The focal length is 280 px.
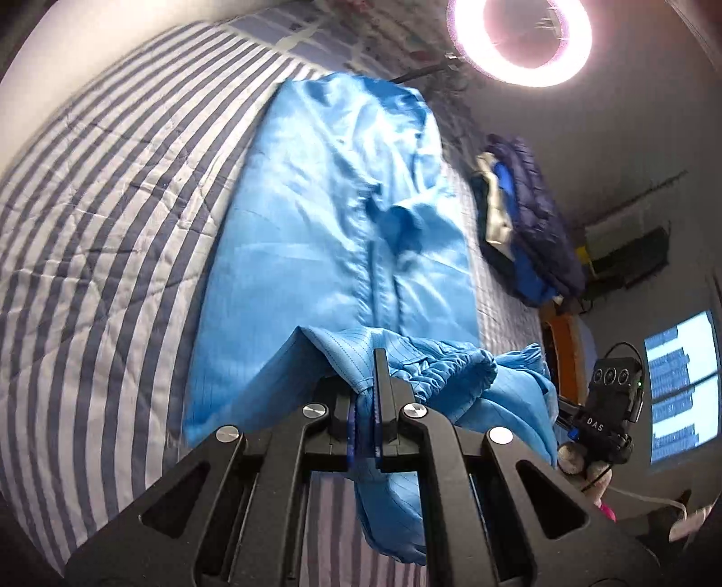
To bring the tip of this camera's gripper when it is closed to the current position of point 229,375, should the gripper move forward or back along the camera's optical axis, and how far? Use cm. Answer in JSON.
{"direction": "forward", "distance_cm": 2.9}

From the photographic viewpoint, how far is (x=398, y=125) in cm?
41.4

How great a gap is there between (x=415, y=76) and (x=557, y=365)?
6.455ft

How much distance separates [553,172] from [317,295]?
6.017 feet

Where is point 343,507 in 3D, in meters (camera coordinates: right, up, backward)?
(-0.015, -0.186, -0.182)

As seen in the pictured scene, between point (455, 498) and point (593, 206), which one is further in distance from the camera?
point (593, 206)

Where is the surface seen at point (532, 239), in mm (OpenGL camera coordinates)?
(302, 86, -416)

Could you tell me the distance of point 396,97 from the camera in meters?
0.43

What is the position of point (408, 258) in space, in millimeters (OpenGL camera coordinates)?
(56, 37, -325)

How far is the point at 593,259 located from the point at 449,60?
8.269 feet

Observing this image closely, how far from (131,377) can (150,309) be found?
0.160 feet

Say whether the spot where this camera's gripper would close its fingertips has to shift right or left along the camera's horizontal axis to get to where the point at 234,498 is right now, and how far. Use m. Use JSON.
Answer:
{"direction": "left", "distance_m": 0.031}

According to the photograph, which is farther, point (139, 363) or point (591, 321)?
point (591, 321)

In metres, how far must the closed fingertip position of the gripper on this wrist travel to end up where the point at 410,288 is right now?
0.20

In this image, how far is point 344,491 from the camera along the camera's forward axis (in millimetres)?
190

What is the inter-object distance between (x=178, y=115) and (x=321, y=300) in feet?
0.80

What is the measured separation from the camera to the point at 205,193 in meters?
0.20

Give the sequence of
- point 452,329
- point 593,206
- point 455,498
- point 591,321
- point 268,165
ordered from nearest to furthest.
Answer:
1. point 455,498
2. point 268,165
3. point 452,329
4. point 593,206
5. point 591,321

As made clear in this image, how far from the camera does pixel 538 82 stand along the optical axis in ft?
1.10

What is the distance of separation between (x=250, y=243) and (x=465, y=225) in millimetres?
421

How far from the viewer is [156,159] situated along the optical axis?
173 mm

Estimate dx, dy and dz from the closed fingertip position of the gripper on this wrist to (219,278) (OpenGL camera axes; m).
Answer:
(-0.100, 0.042, -0.048)

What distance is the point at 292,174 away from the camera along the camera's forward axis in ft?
0.85

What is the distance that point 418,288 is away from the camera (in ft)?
1.07

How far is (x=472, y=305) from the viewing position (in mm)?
381

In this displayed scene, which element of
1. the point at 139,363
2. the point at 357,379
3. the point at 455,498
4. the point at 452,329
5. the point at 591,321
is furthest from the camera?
the point at 591,321
